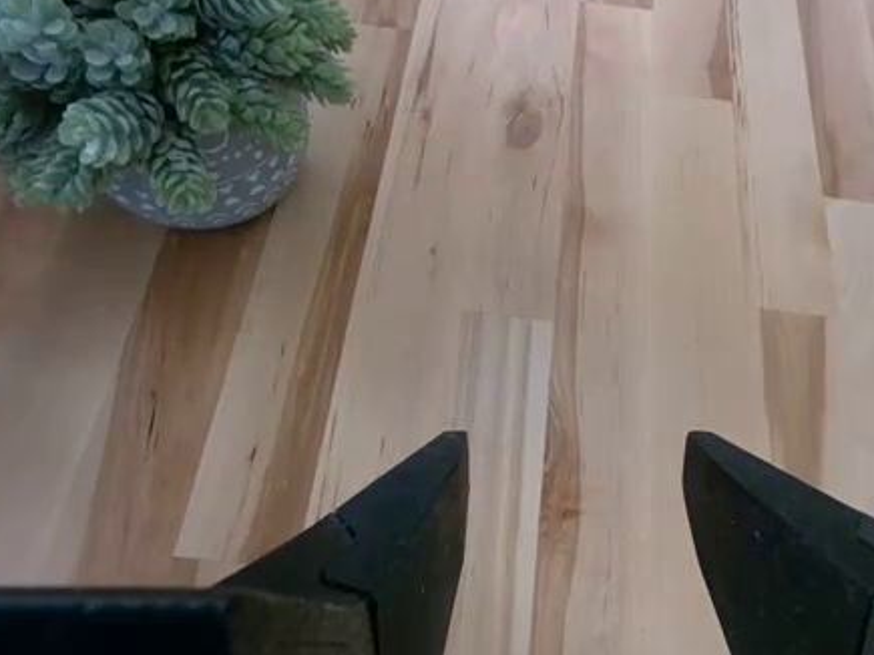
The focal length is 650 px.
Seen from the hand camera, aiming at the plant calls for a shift up.
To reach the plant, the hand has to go left.
